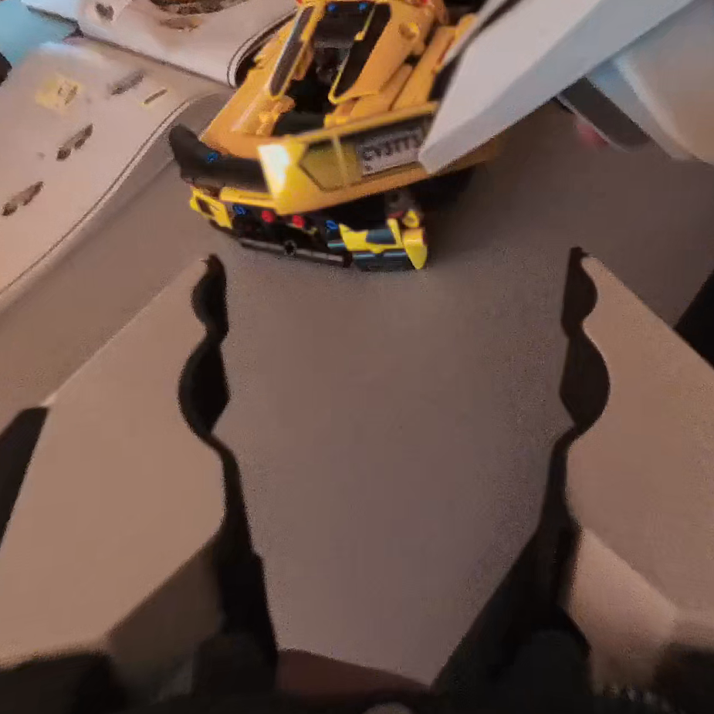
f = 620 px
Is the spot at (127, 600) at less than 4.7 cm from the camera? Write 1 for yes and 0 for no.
0
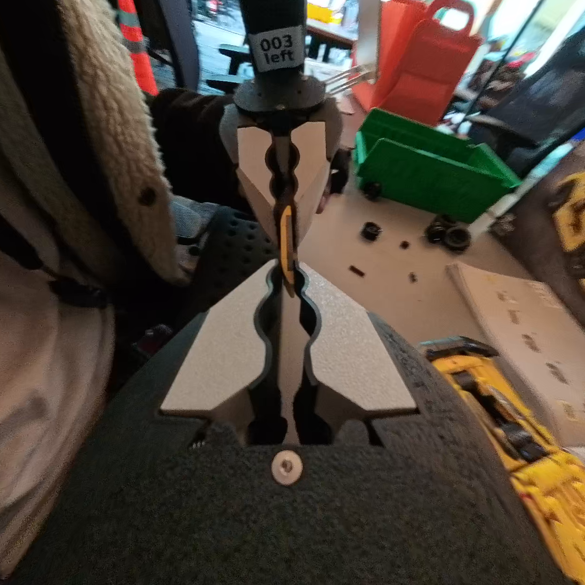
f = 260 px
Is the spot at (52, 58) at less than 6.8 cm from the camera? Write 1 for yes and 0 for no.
0
